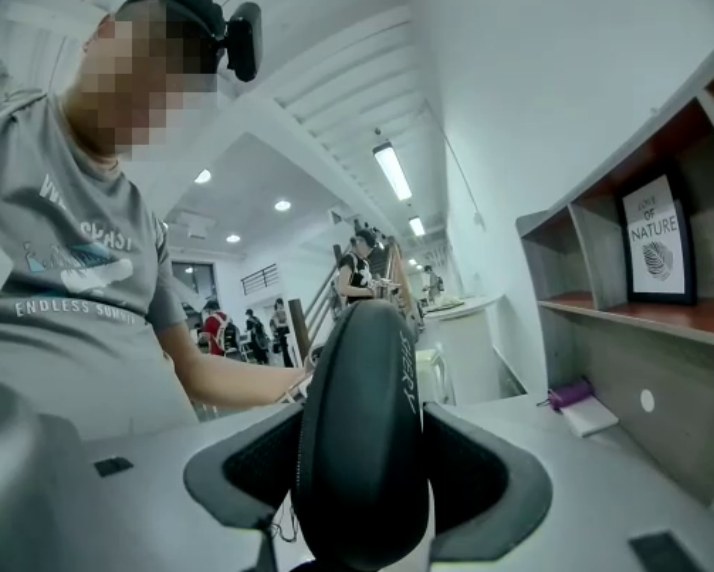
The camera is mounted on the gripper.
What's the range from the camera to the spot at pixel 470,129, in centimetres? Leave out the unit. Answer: 99.1
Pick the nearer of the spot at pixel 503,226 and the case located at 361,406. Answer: case located at 361,406
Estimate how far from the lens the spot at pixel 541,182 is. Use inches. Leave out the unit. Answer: 21.1
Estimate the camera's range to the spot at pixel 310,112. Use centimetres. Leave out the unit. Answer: 158.7
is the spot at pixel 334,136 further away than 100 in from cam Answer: No.
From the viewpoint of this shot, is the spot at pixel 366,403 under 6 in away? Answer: Yes.
